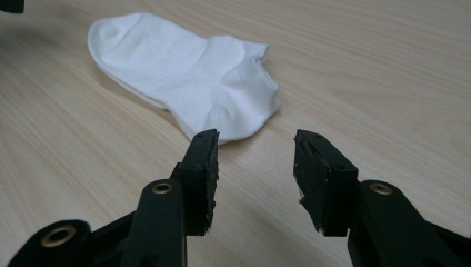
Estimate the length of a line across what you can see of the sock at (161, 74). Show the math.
Physical span ≈ 16.0 cm
Endpoints: (92, 56), (280, 105)
Span in the image = √((280 - 92)² + (105 - 56)²) = 194 px
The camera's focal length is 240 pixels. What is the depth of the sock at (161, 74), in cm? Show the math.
Depth = focal length · physical span / span in the image = 240 · 16.0 / 194 = 19.8 cm
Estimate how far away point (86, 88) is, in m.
0.202
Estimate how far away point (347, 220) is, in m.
0.074
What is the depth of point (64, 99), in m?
0.197
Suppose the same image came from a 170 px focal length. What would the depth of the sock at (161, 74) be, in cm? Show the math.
Depth = focal length · physical span / span in the image = 170 · 16.0 / 194 = 14.0 cm
